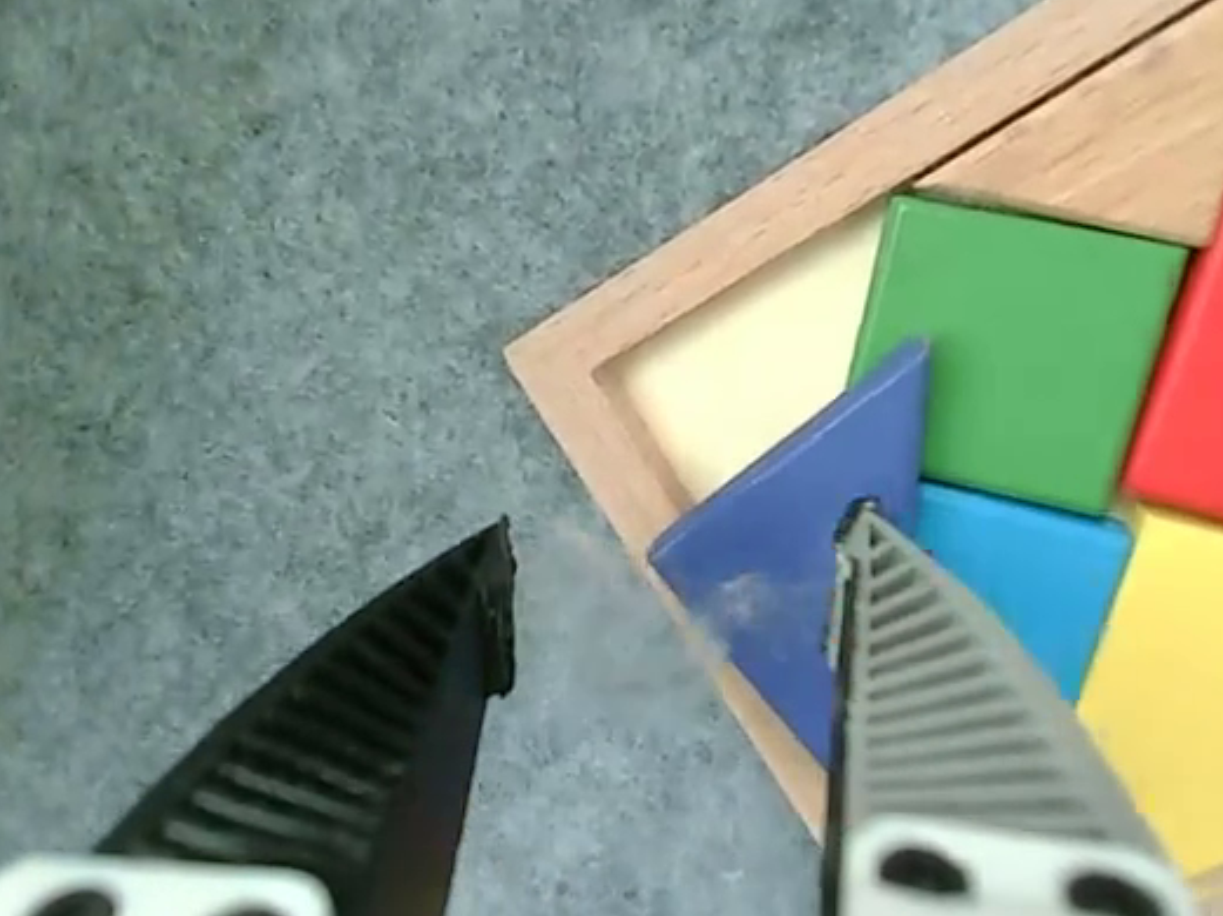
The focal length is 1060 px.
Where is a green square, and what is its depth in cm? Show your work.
Location: (1038, 315)
Opposite edges: (864, 319), (1145, 382)
Size in the image = √((1145 - 864)² + (382 - 319)²) = 288 px
Physical size ≈ 3.4 cm
Distance from the camera = focal length · physical size / size in the image = 1060 · 3.4 / 288 = 12.5 cm
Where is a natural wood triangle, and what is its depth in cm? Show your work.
Location: (1132, 151)
Opposite edges: (1113, 61), (1212, 224)
Size in the image = √((1212 - 1113)² + (224 - 61)²) = 191 px
Physical size ≈ 2.3 cm
Distance from the camera = focal length · physical size / size in the image = 1060 · 2.3 / 191 = 12.8 cm
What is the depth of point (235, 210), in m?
0.169
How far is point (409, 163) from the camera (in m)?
0.160
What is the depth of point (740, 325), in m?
0.150
